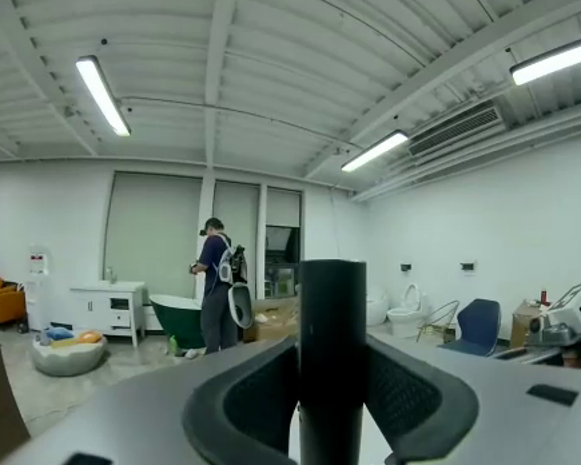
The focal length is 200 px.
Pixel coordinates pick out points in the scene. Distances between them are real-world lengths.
Could you work out the distance between the point at <424, 211> and the point at <444, 165>? Round it.
0.9 m
Could you work out the distance between the point at <429, 195> and the point at <211, 111>? Round it.
3.3 m
Could you work out the distance between the point at <425, 219> and the point at <156, 163>? Round it.
4.6 m
